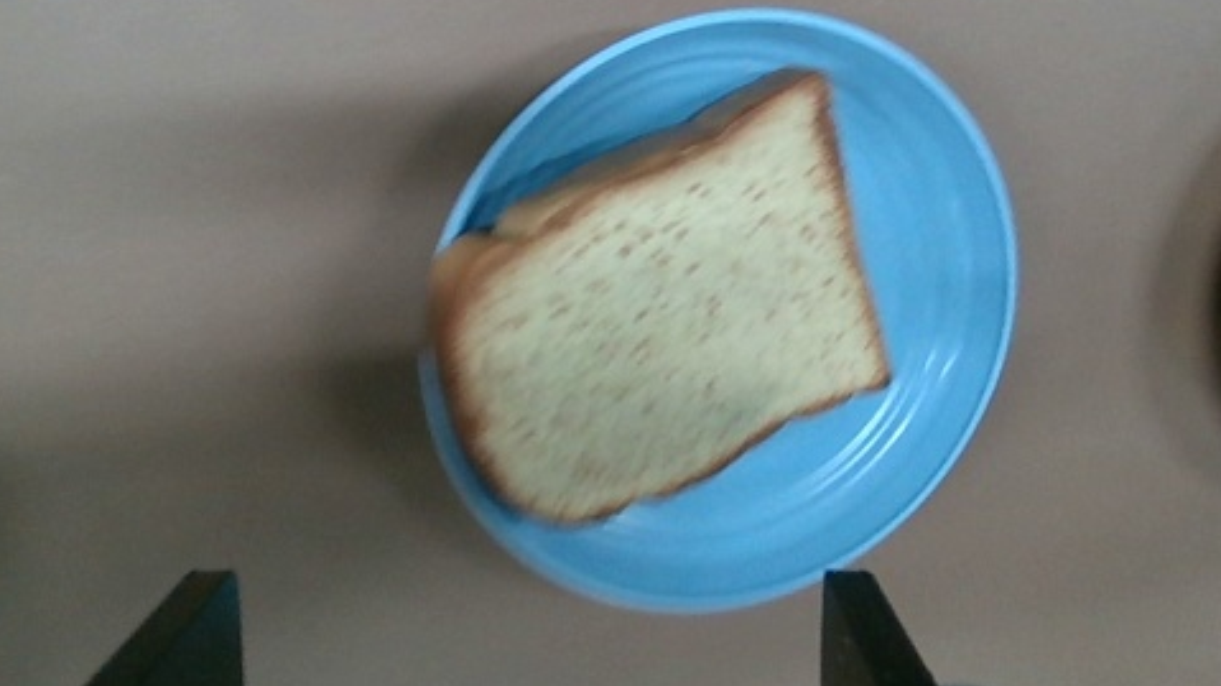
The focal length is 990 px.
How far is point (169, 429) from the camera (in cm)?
29.8
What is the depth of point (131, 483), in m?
0.299
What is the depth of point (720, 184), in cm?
29.3
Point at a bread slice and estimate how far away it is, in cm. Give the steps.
Position in the image: (671, 307)
Endpoints: (451, 417), (851, 220)
Size in the image = √((851 − 451)² + (417 − 220)²) = 446 px
Real size ≈ 13.8 cm
Depth = focal length × real size ÷ size in the image = 990 × 13.8 ÷ 446 = 30.6 cm
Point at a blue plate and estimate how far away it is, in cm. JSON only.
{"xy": [811, 498], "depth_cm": 34.8}
